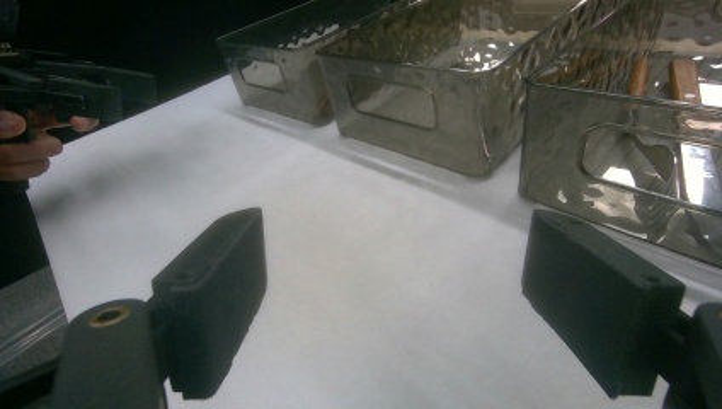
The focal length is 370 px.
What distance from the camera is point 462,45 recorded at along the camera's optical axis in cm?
44.8

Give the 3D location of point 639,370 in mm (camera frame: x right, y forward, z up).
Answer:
(51, 68, -31)

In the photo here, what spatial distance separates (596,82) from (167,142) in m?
0.408

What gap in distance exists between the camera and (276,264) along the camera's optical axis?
23.0 cm

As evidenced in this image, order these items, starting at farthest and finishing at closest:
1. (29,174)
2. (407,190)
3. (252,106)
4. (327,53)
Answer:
(252,106) > (29,174) > (327,53) > (407,190)

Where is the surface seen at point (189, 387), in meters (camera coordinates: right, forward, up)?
(-0.031, 0.067, -0.034)

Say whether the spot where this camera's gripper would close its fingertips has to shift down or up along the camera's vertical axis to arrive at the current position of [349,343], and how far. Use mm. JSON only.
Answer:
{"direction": "down", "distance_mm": 61}

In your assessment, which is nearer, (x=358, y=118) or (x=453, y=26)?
(x=358, y=118)

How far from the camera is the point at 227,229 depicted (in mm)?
82

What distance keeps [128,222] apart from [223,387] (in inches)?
7.48

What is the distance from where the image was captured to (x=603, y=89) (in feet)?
0.916

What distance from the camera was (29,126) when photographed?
28.7 cm

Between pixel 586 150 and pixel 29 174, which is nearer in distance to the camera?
pixel 586 150

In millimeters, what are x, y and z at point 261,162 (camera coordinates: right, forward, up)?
(-89, 333, 37)

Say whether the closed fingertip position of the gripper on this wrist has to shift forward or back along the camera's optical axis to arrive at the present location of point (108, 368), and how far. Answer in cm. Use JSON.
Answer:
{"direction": "back", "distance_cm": 6.4}

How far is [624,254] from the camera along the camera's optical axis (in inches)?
2.88

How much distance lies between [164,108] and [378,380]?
0.473 metres

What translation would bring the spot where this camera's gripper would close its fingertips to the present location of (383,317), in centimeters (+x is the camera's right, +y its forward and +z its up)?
(0.3, 7.4, -5.1)

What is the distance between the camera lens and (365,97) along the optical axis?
0.968 ft

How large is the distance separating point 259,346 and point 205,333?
13.4 cm

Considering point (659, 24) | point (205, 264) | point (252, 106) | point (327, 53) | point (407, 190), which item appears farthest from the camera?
point (252, 106)

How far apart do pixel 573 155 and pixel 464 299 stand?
9.3 centimetres

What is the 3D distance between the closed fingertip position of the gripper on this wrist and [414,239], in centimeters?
11.6

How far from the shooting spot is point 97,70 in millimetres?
311

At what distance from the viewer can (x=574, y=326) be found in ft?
0.262

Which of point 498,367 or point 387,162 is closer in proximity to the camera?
point 498,367

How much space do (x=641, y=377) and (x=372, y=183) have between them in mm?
219
